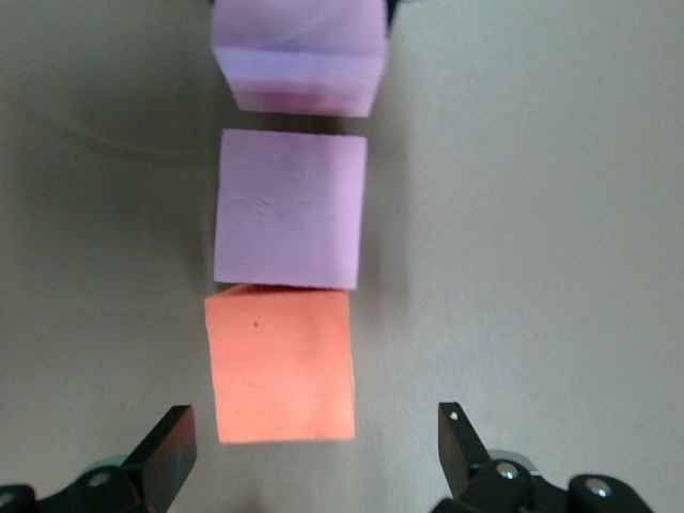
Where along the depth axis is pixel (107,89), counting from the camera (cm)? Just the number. 22.6
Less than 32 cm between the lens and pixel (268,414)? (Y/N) Y.
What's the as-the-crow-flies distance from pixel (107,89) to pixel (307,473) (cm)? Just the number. 24.1
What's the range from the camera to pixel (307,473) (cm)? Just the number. 23.1
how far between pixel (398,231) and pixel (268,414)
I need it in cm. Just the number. 11.4
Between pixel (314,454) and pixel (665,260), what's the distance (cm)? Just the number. 22.1
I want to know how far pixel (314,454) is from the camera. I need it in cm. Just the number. 23.0
